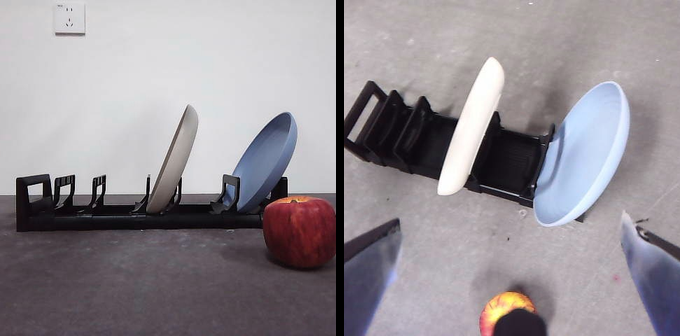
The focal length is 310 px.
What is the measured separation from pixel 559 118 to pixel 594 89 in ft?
0.397

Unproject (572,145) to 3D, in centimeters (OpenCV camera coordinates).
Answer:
(9.1, -3.3, 47.2)

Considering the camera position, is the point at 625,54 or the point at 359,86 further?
the point at 359,86

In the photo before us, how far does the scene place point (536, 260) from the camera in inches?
17.82

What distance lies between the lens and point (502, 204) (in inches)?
19.44

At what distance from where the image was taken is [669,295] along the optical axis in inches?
3.80

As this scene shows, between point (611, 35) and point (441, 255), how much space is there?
1.611ft

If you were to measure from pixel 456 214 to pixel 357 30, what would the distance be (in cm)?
50.0

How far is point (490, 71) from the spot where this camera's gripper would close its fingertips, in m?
0.266

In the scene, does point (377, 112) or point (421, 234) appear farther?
point (377, 112)

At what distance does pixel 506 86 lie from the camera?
582mm

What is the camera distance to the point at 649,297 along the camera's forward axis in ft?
0.352

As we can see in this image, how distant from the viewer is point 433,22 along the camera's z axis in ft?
2.227

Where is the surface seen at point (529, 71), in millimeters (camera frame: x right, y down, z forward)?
(33, -181, 588)

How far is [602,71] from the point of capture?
56.2 centimetres

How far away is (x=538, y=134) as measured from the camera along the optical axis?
1.747 ft

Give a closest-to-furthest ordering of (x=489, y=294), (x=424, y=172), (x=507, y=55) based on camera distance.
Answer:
(x=489, y=294) < (x=424, y=172) < (x=507, y=55)

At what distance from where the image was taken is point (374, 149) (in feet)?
1.708

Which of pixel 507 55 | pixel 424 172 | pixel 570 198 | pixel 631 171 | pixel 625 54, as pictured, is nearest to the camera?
pixel 570 198

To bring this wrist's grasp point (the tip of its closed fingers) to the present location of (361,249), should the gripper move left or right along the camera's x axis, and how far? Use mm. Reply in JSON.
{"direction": "left", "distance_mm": 48}

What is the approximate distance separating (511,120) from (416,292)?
310 mm

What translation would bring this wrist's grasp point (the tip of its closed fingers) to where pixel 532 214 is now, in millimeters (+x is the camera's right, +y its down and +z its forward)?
(30, 45, 347)

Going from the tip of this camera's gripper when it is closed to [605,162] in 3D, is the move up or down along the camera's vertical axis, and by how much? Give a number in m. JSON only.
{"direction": "up", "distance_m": 0.031}

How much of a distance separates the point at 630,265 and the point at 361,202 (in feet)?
1.670

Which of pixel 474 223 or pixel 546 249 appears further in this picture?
pixel 474 223

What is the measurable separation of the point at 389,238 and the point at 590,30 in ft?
1.968

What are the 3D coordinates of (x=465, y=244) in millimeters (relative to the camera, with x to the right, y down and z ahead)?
(-69, 115, 476)
